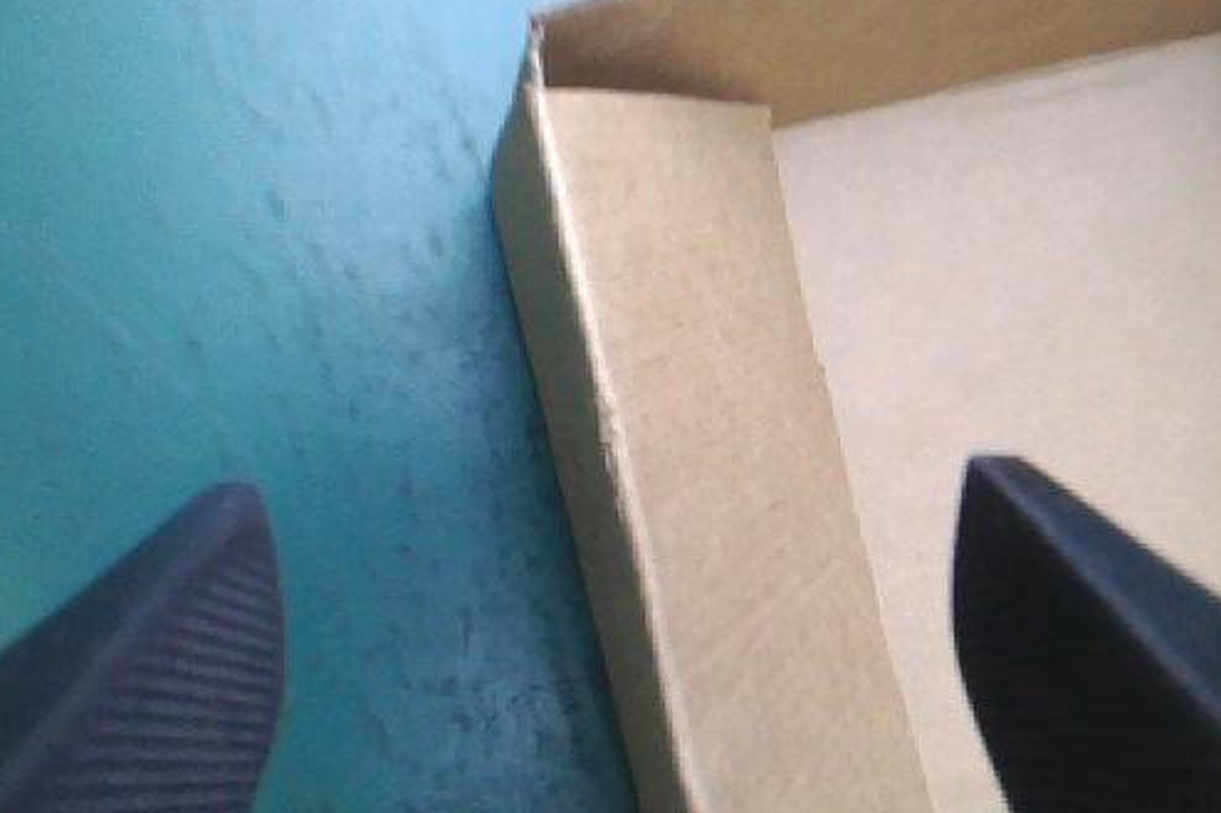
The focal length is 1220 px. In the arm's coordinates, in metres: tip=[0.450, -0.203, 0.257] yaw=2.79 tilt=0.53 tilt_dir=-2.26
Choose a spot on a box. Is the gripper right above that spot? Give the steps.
Box: at (868, 201)
Where the gripper would land: (471, 471)
Offset right in the image ≈ 0.100 m
Offset up in the image ≈ 0.064 m
Image right, in the arm's axes = (cos(yaw), sin(yaw)) = (cos(2.79), sin(2.79)) = (-0.939, 0.344)
Image up, in the arm's axes = (-sin(yaw), cos(yaw)) = (-0.344, -0.939)
Move = offset right × image right + offset up × image up = 0.100 × (-0.939, 0.344) + 0.064 × (-0.344, -0.939) = (-0.116, -0.026) m
Goal = tip + move = (0.450, -0.203) + (-0.116, -0.026) = (0.334, -0.229) m
Distance to move = √((-0.116)² + (-0.026)²) = 0.119 m
Lined up (within 0.02 m)? 0.119 ≥ 0.02, so no
